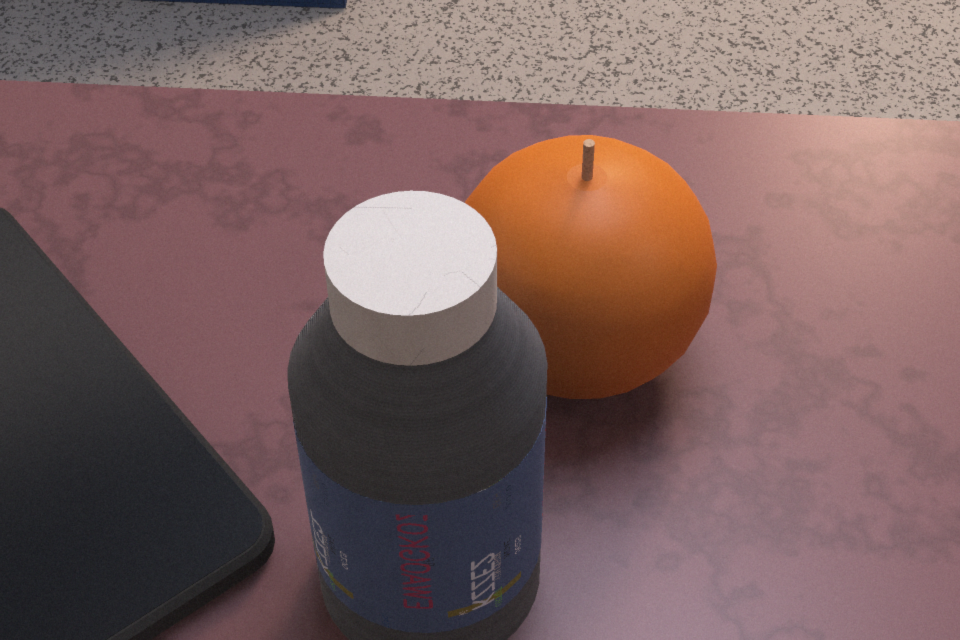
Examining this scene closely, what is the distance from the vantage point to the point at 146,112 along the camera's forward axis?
0.446 metres

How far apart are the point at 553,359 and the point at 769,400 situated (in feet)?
0.207

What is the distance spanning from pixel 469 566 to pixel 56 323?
0.458ft

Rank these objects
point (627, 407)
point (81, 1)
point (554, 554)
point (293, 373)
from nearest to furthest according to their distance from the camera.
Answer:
point (293, 373) < point (554, 554) < point (627, 407) < point (81, 1)

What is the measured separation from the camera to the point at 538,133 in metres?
0.438

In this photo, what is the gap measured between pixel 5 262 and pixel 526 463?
0.173m

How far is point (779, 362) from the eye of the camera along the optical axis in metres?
0.381

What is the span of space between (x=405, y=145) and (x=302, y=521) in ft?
0.422

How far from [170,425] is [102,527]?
0.031 m

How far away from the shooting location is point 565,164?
34.5cm

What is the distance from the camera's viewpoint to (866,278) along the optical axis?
39.9cm

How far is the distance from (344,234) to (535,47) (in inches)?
48.31

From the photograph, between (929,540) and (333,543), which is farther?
(929,540)

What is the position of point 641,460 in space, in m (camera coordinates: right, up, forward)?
(0.038, -0.033, 0.361)

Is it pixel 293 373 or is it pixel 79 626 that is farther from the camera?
pixel 79 626

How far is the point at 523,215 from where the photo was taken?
339 mm

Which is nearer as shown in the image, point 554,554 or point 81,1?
point 554,554

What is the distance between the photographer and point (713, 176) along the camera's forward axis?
0.426m

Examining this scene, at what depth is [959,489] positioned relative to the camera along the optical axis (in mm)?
355

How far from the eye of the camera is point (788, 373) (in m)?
0.379

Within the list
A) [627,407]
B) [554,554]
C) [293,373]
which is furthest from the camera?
[627,407]

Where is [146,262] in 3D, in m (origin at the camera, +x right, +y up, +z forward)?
(-0.088, 0.015, 0.406)

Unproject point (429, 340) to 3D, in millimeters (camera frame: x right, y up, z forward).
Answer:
(-9, -3, 261)
